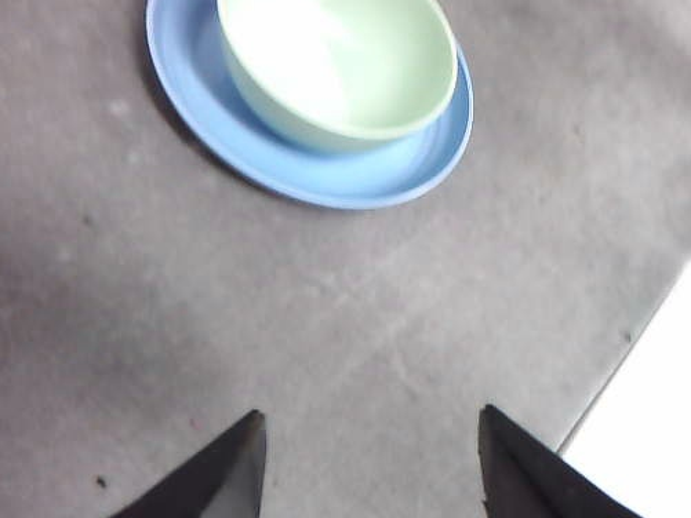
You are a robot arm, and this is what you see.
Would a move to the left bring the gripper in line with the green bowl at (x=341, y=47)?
yes
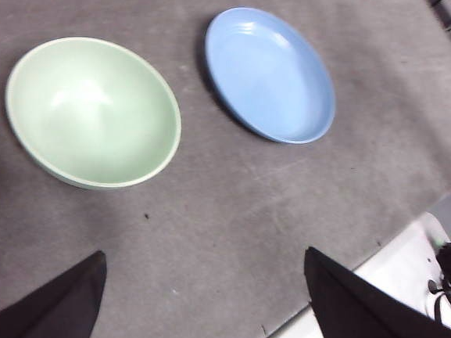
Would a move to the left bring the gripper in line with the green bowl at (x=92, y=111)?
yes
